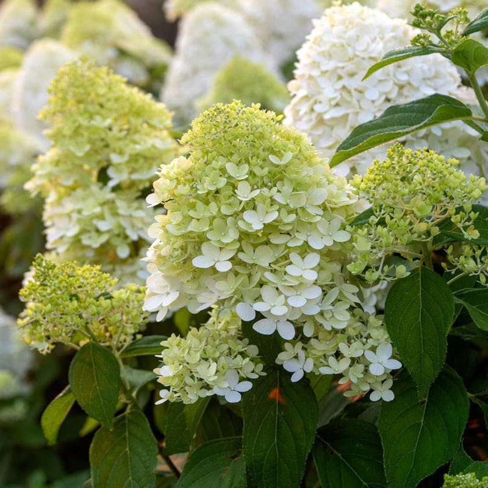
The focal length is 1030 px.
the flower bud cluster at pixel [99, 166] - width: 0.102 m.
distance from the flower bud cluster at pixel [99, 166] to the white hydrangea bloom at pixel [37, 85]: 0.639 m.
